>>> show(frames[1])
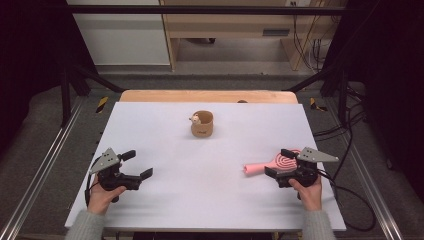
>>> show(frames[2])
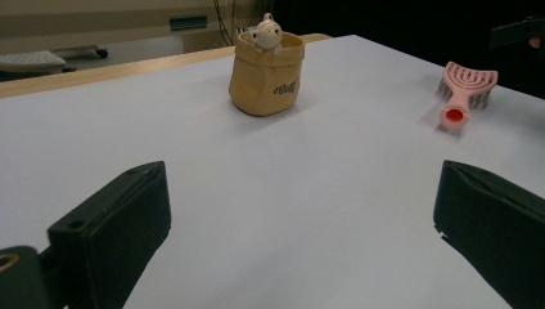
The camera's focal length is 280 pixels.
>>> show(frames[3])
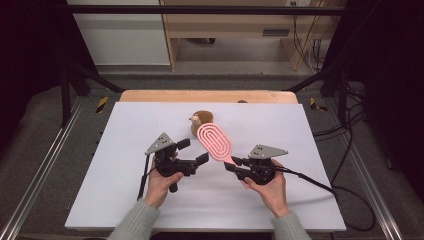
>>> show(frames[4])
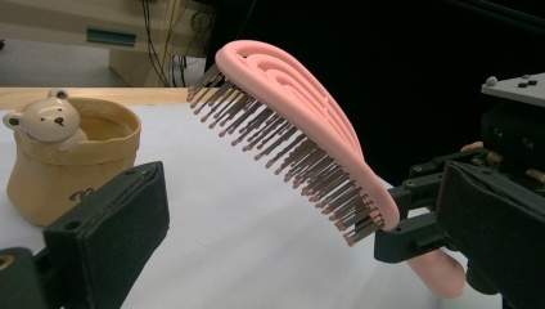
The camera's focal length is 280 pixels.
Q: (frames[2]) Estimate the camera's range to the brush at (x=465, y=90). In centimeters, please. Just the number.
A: 38.3
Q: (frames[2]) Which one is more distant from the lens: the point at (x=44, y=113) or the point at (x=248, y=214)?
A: point at (x=44, y=113)
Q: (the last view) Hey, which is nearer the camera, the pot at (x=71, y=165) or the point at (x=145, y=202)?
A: point at (x=145, y=202)
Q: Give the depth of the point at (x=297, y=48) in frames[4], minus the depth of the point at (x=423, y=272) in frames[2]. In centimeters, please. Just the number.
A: 125.4
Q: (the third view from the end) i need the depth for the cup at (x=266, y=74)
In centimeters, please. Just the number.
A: 29.1
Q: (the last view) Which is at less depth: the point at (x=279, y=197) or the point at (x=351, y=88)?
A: point at (x=279, y=197)
